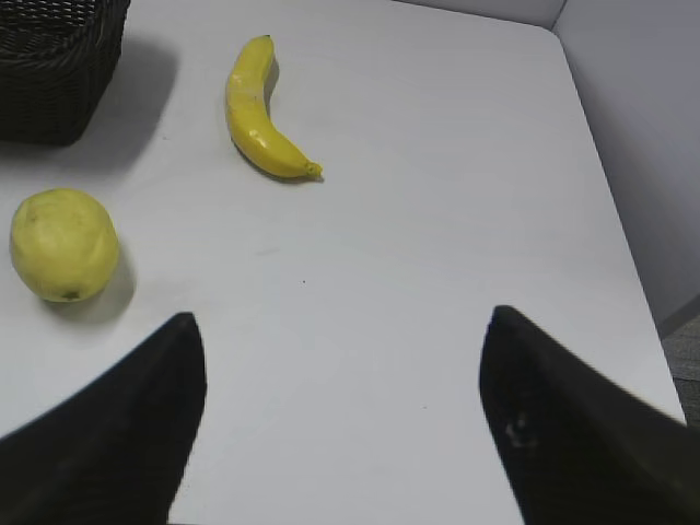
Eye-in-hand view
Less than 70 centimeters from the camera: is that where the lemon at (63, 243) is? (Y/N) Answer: Y
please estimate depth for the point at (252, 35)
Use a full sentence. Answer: From the lens, the point at (252, 35) is about 59.9 centimeters away.
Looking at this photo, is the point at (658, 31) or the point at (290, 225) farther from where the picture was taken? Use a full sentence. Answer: Comparing how far the point at (658, 31) and the point at (290, 225) are from the camera, the farther is the point at (658, 31).
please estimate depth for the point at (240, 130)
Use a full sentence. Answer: In this image, the depth of the point at (240, 130) is roughly 46.4 centimeters.
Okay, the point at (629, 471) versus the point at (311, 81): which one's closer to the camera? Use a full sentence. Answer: Of the point at (629, 471) and the point at (311, 81), the lower depth value goes to the point at (629, 471).
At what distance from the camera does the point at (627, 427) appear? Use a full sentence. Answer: The point at (627, 427) has a depth from the camera of 7.4 centimeters.
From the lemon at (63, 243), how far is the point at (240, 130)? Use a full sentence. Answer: Measured point to point, the lemon at (63, 243) and the point at (240, 130) are 18.2 centimeters apart.
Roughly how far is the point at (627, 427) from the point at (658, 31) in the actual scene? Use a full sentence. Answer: The straight-line distance between the point at (627, 427) and the point at (658, 31) is 56.2 centimeters.
